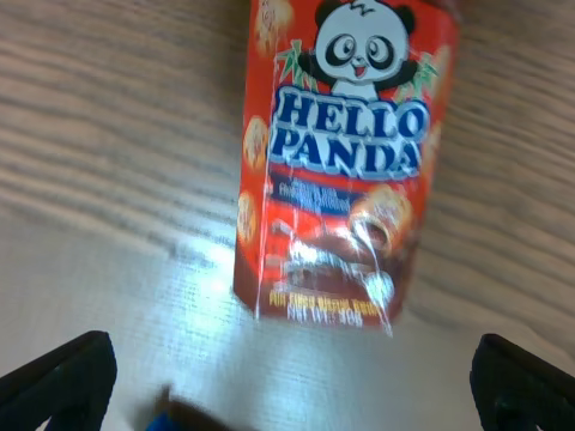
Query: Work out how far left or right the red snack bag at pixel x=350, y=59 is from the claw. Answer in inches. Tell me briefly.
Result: 0.8 inches right.
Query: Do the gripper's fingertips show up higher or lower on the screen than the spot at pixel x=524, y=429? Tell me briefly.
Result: The gripper's fingertips are higher in the image.
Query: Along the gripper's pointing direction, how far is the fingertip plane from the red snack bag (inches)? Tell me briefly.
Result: 2.6 inches ahead.
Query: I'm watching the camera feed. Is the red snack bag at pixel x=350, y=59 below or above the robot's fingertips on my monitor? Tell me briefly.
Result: In the photo, the red snack bag at pixel x=350, y=59 is above the robot's fingertips.
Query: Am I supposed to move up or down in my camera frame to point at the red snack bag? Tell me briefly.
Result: Direction: up.
